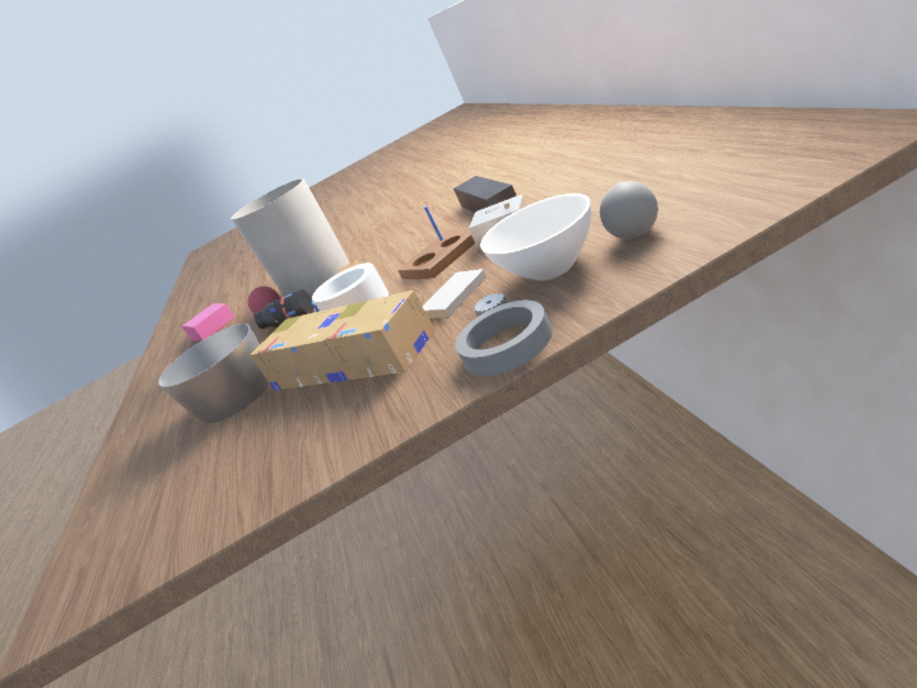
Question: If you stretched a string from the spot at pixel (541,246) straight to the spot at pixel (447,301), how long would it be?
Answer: Roughly 16 cm

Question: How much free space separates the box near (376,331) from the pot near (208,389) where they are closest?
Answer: Roughly 1 cm

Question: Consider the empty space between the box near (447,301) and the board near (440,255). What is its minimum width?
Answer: Roughly 6 cm

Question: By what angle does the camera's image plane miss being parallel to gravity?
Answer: Roughly 26°

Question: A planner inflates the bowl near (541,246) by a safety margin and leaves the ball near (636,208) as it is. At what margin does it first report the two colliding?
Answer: Roughly 1 cm

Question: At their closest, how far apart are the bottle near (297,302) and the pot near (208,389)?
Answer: Roughly 12 cm

